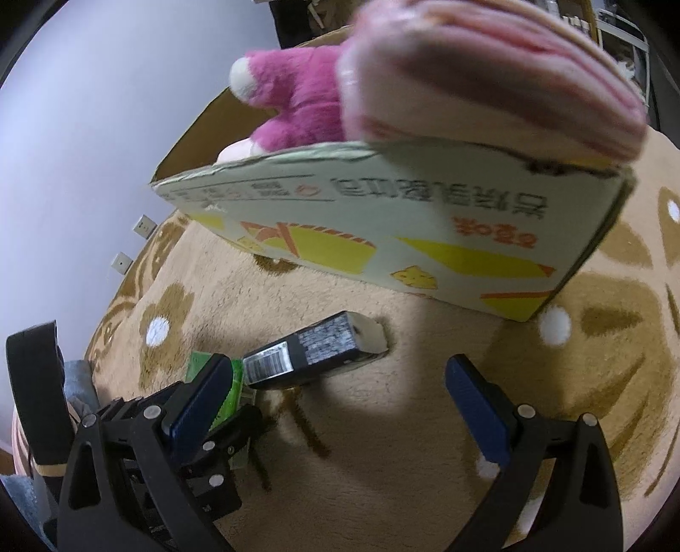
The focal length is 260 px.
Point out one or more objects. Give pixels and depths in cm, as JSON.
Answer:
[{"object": "dark rectangular carton", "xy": [314, 352], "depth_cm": 10.8}, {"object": "pink plush toy", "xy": [293, 106], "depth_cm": 9.4}, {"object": "open cardboard box", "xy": [425, 237], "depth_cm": 8.2}]

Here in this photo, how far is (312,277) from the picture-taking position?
187 millimetres

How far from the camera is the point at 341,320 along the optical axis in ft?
0.347

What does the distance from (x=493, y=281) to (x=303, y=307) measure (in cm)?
12.5

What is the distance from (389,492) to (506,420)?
0.086 m

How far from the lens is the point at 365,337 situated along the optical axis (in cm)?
11.2

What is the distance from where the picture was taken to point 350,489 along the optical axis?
0.112 meters

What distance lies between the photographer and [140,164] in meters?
0.782

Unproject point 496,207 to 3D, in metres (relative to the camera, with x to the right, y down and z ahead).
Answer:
(0.038, -0.018, 0.053)

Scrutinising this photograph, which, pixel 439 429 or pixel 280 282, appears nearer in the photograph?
pixel 439 429

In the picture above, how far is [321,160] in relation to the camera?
63mm

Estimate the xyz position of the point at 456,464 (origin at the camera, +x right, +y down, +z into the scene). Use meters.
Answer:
(0.059, 0.093, 0.099)

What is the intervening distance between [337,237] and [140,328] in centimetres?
29.5

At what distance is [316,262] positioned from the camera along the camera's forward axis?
16.6 cm

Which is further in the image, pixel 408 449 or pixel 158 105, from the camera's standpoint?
pixel 158 105

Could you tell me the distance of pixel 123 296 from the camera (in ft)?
1.157

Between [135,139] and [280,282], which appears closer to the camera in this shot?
[280,282]

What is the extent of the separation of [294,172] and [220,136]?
0.569ft
